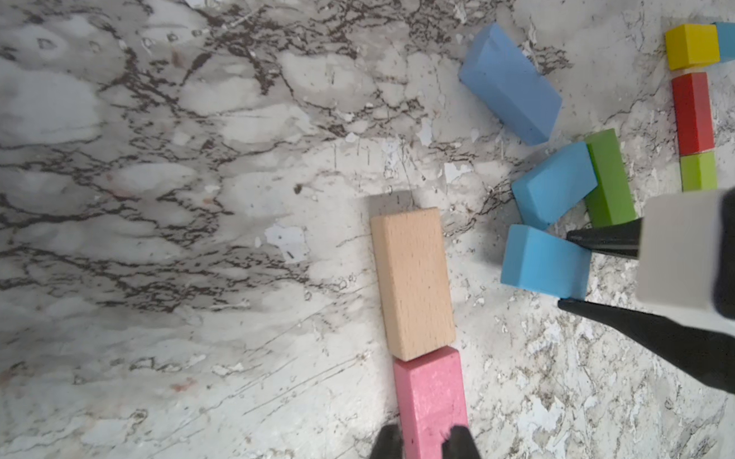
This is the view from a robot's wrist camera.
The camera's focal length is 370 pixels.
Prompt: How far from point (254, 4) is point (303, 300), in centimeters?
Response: about 11.2 centimeters

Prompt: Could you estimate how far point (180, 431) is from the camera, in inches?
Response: about 5.7 inches

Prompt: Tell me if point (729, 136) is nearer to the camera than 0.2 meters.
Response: no

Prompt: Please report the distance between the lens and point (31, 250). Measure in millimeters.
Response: about 129 millimeters

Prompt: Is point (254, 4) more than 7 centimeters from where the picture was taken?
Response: yes

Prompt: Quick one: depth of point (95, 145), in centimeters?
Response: about 13.5 centimeters

